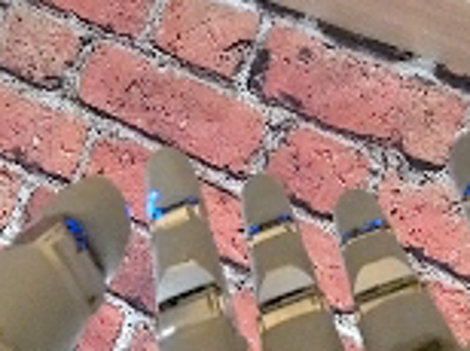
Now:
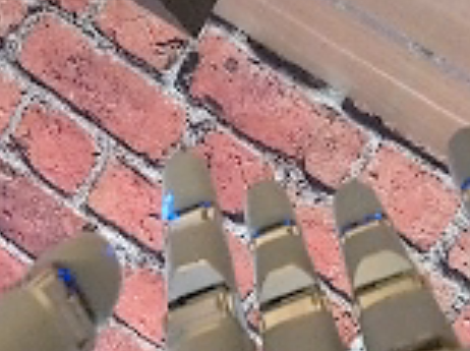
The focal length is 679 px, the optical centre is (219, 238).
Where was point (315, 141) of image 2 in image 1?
[410, 118]
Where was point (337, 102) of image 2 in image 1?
[429, 70]
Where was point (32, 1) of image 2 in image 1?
[84, 32]
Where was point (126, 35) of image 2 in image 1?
[187, 46]
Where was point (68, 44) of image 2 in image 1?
[128, 68]
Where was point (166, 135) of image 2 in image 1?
[245, 143]
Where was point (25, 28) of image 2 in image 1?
[81, 62]
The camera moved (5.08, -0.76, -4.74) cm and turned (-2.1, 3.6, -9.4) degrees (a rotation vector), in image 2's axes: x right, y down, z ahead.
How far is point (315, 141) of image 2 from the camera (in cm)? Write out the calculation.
In image 1: (410, 118)
Lens distortion: small, but non-square pixels can throw off triangulation
Depth by eye ≈ 61.4 cm
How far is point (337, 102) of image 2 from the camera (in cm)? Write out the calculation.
In image 1: (429, 70)
Lens distortion: small, but non-square pixels can throw off triangulation
Depth by eye ≈ 60.9 cm
